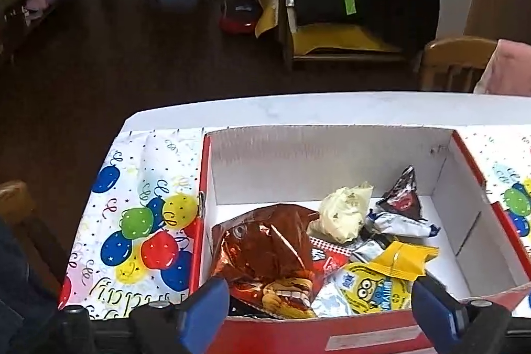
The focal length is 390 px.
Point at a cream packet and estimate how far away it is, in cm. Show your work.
Location: (343, 210)
Edges: (320, 203), (364, 218)
Size in pixels = √((364 − 320)² + (218 − 203)²) = 46 px
Actual size ≈ 5.1 cm
Distance from the camera = focal length × actual size ÷ size in pixels = 390 × 5.1 ÷ 46 = 43.2 cm
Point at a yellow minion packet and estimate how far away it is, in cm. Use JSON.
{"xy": [377, 283], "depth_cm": 37.2}
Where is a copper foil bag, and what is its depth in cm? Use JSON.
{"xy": [267, 249], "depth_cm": 30.3}
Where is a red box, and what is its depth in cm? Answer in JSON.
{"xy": [367, 336], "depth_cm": 29.3}
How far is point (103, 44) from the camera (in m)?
2.387
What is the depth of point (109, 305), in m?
0.349
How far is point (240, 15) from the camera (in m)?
2.539
